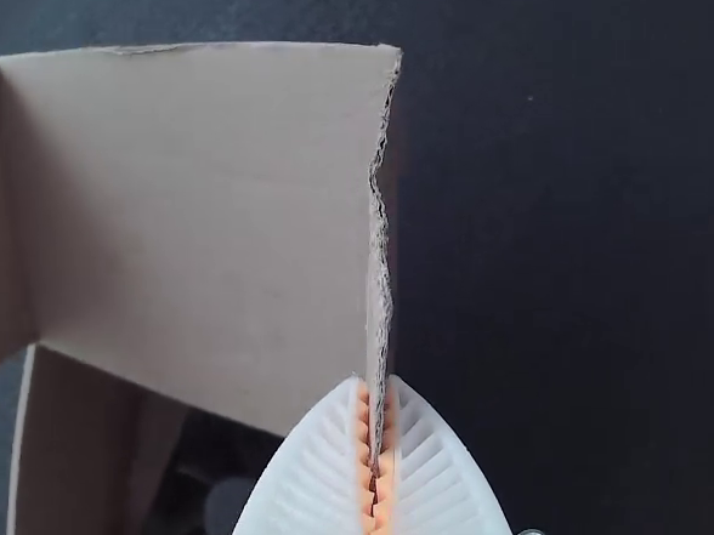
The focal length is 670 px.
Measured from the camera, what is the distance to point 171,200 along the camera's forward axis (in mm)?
198

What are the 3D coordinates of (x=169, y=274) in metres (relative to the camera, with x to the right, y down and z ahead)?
(-0.061, 0.002, 0.209)

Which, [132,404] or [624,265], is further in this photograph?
[132,404]

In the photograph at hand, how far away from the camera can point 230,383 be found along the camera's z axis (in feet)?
0.70

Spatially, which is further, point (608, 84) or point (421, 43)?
point (421, 43)

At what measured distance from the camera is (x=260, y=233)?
19.1 centimetres

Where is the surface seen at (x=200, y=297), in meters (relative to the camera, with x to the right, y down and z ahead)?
(-0.049, 0.009, 0.208)

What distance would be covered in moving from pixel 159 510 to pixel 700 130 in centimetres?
31.7

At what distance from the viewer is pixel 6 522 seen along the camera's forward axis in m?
0.37

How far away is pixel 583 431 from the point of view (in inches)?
10.44

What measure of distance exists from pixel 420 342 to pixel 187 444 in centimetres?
11.8

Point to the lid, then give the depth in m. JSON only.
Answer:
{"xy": [202, 225], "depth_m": 0.197}

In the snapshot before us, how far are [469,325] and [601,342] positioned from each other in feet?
0.20

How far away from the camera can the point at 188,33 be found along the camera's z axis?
1.269 feet

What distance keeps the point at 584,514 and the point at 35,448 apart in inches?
9.63

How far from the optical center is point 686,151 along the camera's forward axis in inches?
10.77

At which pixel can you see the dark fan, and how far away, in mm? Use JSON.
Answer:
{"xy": [207, 497], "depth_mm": 286}

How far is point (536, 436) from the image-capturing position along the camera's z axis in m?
0.27

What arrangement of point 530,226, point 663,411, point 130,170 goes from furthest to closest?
point 530,226 → point 663,411 → point 130,170
